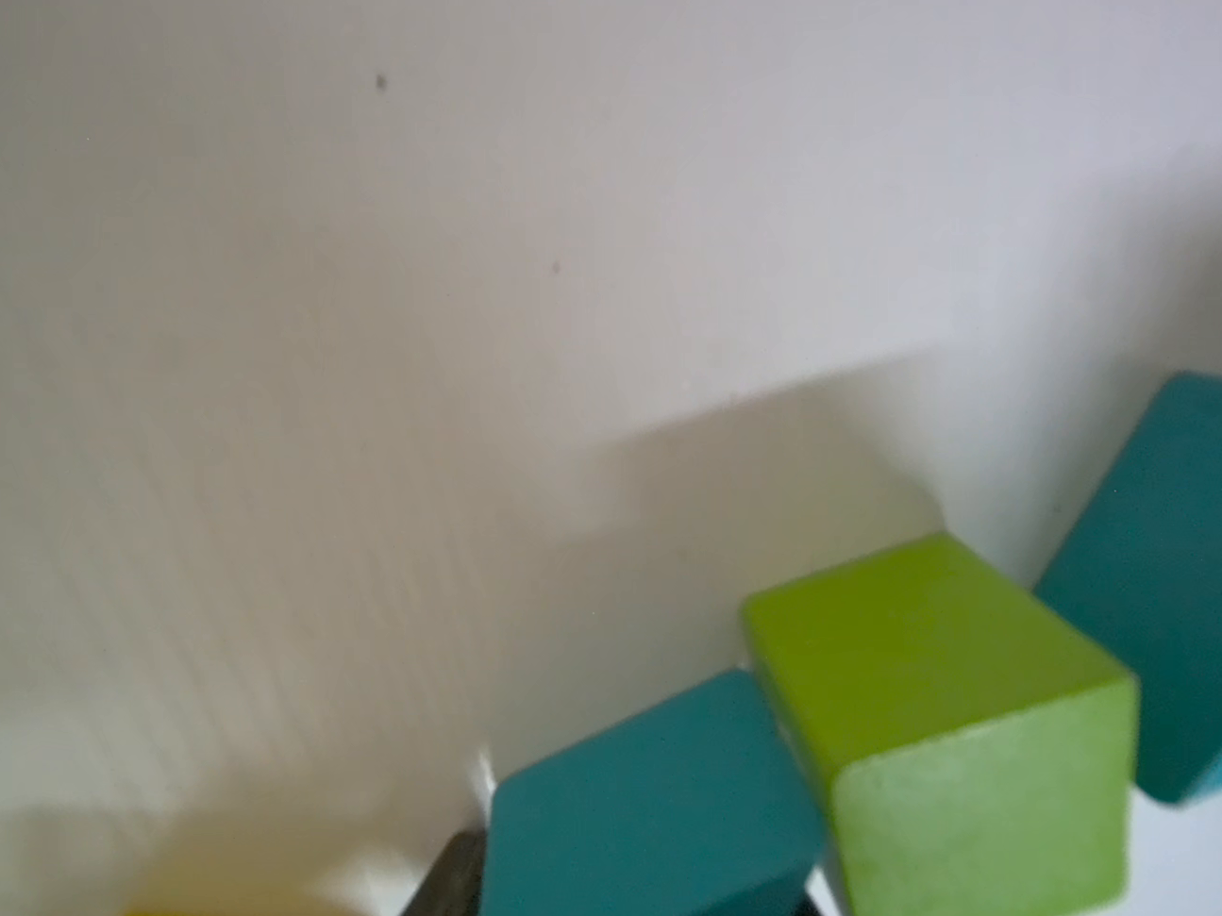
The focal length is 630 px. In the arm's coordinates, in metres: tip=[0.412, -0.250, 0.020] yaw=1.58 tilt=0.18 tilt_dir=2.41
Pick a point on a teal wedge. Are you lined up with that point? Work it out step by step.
Teal wedge: at (641, 827)
Spot straight below the gripper: (616, 867)
Error right in the image ≈ 0.001 m
Error up in the image ≈ 0.022 m
Image right, in the arm's axes = (cos(yaw), sin(yaw)) = (cos(1.58), sin(1.58)) = (-0.009, 1.000)
Image up, in the arm's axes = (-sin(yaw), cos(yaw)) = (-1.000, -0.009)
Move = error right × image right + error up × image up = 0.001 × (-0.009, 1.000) + 0.022 × (-1.000, -0.009) = (-0.022, 0.001) m
New position = tip + move = (0.412, -0.250) + (-0.022, 0.001) = (0.390, -0.249) m
Distance to move = √((-0.022)² + 0.001²) = 0.022 m
Lined up (within 0.02 m)? 0.022 ≥ 0.02, so no
